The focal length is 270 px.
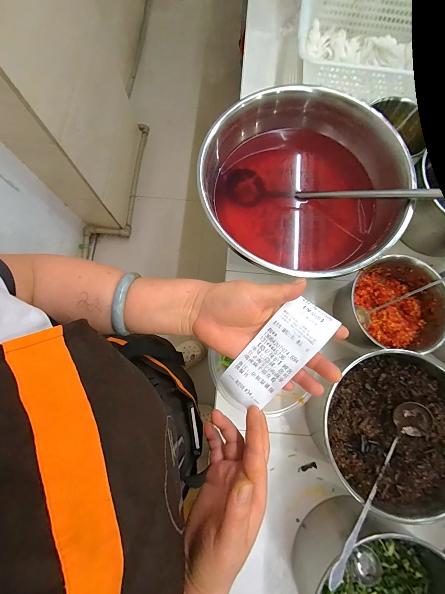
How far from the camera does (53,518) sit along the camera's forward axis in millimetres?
140

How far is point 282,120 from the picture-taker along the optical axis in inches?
20.45

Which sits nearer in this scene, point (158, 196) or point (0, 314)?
point (0, 314)

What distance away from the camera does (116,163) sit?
4.799ft

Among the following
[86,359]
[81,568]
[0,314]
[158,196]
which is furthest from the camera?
[158,196]

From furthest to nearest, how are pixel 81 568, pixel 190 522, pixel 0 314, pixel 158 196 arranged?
pixel 158 196, pixel 190 522, pixel 0 314, pixel 81 568

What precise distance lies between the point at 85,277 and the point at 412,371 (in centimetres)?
47.1

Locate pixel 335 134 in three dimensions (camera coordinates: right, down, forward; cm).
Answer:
(21.3, -30.8, 50.5)

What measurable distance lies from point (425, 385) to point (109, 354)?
1.468ft

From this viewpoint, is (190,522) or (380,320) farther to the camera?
(380,320)

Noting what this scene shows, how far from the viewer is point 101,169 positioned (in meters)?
1.03

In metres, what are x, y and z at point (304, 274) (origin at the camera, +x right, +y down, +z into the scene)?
(0.124, -0.034, 0.403)

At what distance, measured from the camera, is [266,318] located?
0.897 feet

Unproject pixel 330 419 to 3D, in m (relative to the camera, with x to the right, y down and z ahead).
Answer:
(0.164, 0.186, 0.404)

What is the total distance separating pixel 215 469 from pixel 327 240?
44.6 cm

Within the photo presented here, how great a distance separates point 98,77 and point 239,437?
1623 mm

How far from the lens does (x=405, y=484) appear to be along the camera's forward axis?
1.238 feet

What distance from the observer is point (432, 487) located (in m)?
0.38

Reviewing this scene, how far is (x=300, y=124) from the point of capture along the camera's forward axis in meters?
0.52

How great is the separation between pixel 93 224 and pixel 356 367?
128.1 centimetres

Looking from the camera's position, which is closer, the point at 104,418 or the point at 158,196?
the point at 104,418

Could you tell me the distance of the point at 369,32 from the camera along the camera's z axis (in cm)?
66.6

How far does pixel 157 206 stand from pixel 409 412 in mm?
1457
